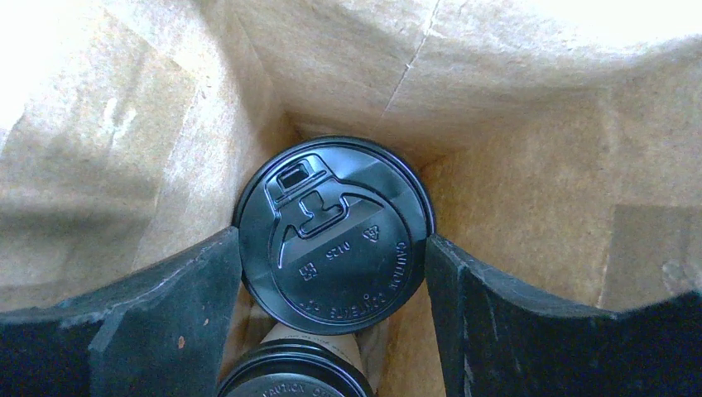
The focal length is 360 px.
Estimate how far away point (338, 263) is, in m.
0.139
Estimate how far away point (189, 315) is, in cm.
7.4
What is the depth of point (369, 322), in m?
0.138
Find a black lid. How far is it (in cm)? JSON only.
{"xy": [334, 214], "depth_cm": 13.8}
